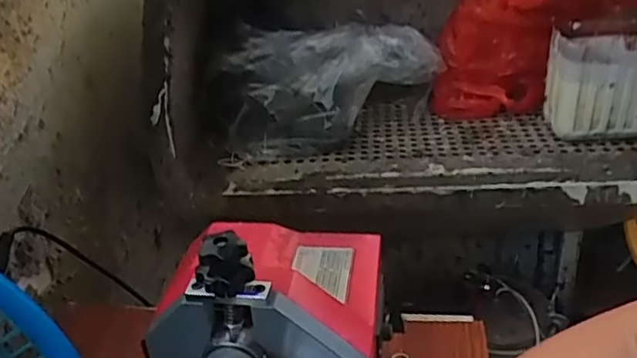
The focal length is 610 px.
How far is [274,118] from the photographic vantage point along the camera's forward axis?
1.078 meters

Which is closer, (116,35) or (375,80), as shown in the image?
(116,35)

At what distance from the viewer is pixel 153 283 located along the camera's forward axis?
54.76 inches

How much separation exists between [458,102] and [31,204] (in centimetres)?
78.2

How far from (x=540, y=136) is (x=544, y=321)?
1.420 feet

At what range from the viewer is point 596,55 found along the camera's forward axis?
91.8 cm

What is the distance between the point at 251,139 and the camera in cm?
111.6

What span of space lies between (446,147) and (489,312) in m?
0.431

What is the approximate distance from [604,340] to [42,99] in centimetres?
85.2

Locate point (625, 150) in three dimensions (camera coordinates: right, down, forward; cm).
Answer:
(50.8, -4.7, 100.1)

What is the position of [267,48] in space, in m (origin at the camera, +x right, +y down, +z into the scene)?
(-0.100, -0.256, 1.184)

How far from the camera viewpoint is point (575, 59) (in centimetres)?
97.4

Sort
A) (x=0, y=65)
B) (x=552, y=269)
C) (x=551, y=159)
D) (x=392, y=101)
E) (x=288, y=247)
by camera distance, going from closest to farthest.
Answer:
(x=288, y=247) < (x=0, y=65) < (x=551, y=159) < (x=392, y=101) < (x=552, y=269)

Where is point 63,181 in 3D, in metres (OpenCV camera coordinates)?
(-0.409, 0.004, 0.971)

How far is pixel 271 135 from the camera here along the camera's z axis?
3.630 ft

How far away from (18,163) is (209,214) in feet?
1.035

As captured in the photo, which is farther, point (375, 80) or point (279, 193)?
point (375, 80)

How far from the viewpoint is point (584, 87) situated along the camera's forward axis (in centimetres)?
93.4

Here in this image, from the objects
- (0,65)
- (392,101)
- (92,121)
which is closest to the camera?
(0,65)

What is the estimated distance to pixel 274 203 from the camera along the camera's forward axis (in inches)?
39.92

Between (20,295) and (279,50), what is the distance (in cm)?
74.0

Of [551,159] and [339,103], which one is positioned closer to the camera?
[551,159]

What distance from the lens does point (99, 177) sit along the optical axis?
1.189 m
